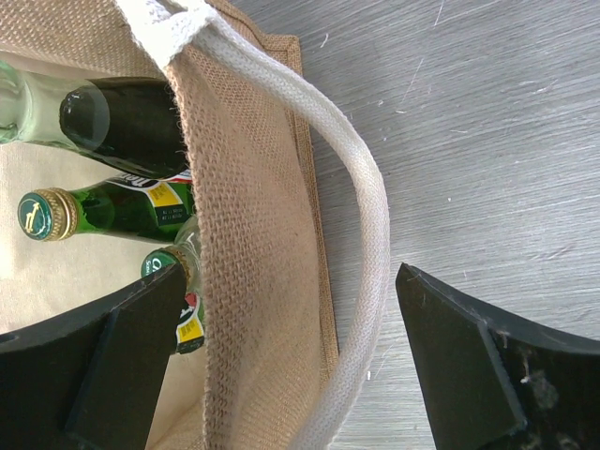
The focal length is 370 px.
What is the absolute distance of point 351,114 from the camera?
0.310m

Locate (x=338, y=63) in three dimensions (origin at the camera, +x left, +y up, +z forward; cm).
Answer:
(-3.7, 13.9, 30.8)

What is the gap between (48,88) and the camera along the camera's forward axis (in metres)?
0.136

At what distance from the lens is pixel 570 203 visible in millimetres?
267

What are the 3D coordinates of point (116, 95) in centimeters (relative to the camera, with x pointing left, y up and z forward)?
(7.8, 5.8, 15.9)

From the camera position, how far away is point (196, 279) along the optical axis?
0.649 ft

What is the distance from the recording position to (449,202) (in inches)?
11.58

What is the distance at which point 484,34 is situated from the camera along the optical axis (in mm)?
271

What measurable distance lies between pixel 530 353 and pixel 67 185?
0.913 feet

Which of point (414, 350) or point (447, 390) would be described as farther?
point (414, 350)

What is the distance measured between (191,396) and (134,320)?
25.7cm

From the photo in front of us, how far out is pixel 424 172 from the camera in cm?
29.7

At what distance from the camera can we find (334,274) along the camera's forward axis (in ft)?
1.094

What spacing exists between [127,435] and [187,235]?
5.19 inches

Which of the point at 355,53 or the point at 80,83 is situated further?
the point at 355,53

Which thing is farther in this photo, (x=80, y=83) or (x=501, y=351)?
(x=80, y=83)

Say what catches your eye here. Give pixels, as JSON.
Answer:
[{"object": "bag", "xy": [252, 281]}]

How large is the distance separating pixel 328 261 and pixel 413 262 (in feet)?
0.242
